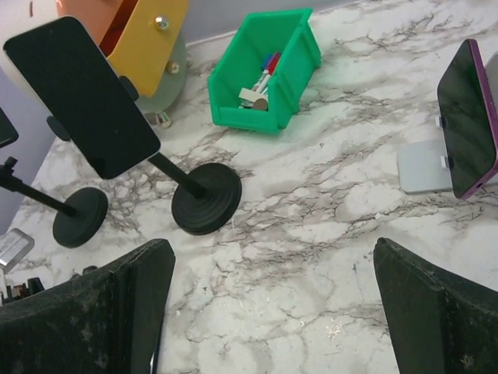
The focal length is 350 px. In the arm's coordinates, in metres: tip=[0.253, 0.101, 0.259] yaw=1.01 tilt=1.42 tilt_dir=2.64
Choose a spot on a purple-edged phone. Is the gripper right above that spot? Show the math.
Purple-edged phone: pixel (470, 118)
Where the gripper would land: (377, 340)
Error right in the image: about 0.124 m
Error up in the image: about 0.163 m
Image right, in the arm's axes = (cos(yaw), sin(yaw)) = (cos(1.01), sin(1.01)) = (0.532, 0.847)
Image up, in the arm's axes = (-sin(yaw), cos(yaw)) = (-0.847, 0.532)
Move = error right * image right + error up * image up = 0.124 * (0.532, 0.847) + 0.163 * (-0.847, 0.532) = (-0.072, 0.192) m
Goal = tip + move = (0.253, 0.101) + (-0.072, 0.192) = (0.181, 0.293) m
Length of the move = sqrt((-0.072)^2 + 0.192^2) = 0.205 m
Lined up (within 0.02 m)? 0.205 >= 0.02, so no
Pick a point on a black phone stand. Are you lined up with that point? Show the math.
Black phone stand: pixel (208, 196)
Where the gripper would land: (377, 340)
Error right in the image: about -0.203 m
Error up in the image: about 0.202 m
Image right, in the arm's axes = (cos(yaw), sin(yaw)) = (cos(1.01), sin(1.01)) = (0.532, 0.847)
Image up, in the arm's axes = (-sin(yaw), cos(yaw)) = (-0.847, 0.532)
Move = error right * image right + error up * image up = -0.203 * (0.532, 0.847) + 0.202 * (-0.847, 0.532) = (-0.279, -0.064) m
Goal = tip + move = (0.253, 0.101) + (-0.279, -0.064) = (-0.026, 0.037) m
Length of the move = sqrt((-0.279)^2 + (-0.064)^2) = 0.286 m
Lined up (within 0.02 m)? 0.286 >= 0.02, so no
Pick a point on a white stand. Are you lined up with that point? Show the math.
White stand: pixel (425, 168)
Where the gripper would land: (377, 340)
Error right in the image: about 0.083 m
Error up in the image: about 0.177 m
Image right, in the arm's axes = (cos(yaw), sin(yaw)) = (cos(1.01), sin(1.01)) = (0.532, 0.847)
Image up, in the arm's axes = (-sin(yaw), cos(yaw)) = (-0.847, 0.532)
Move = error right * image right + error up * image up = 0.083 * (0.532, 0.847) + 0.177 * (-0.847, 0.532) = (-0.106, 0.164) m
Goal = tip + move = (0.253, 0.101) + (-0.106, 0.164) = (0.147, 0.265) m
Length of the move = sqrt((-0.106)^2 + 0.164^2) = 0.195 m
Lined up (within 0.02 m)? 0.195 >= 0.02, so no
